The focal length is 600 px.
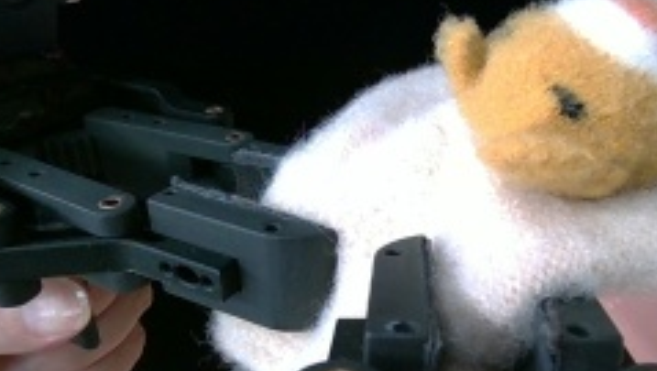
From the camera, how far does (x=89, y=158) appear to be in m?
0.183

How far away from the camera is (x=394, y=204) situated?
0.113 m

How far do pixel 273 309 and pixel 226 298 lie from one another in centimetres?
1.7

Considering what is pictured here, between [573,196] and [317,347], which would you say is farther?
[317,347]

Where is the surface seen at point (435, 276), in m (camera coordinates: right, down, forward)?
(0.017, 0.015, 0.094)

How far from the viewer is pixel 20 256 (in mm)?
128

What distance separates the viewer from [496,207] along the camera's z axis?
9.3 centimetres

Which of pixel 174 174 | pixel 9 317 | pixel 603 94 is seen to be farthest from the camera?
pixel 174 174

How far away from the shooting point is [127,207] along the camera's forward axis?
130mm

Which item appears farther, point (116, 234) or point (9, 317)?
point (9, 317)

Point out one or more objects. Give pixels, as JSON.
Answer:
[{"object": "orange animal", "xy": [592, 83]}]

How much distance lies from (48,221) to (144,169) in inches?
1.92

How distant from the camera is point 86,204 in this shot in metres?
0.130

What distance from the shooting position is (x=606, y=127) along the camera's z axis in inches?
3.36

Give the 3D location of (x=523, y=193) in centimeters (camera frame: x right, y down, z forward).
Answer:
(3.1, 0.1, 9.4)

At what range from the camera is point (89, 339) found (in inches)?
6.85
